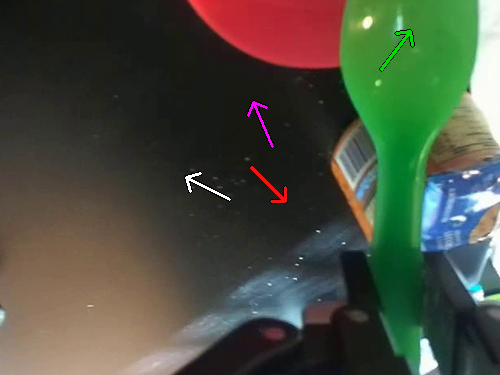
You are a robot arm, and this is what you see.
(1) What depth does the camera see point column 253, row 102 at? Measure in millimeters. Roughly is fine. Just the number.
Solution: 272
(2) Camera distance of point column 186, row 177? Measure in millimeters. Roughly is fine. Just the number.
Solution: 297
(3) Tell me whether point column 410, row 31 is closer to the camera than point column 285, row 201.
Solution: yes
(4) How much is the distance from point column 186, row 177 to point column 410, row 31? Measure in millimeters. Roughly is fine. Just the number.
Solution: 174
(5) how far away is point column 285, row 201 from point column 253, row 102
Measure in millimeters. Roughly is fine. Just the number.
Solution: 85
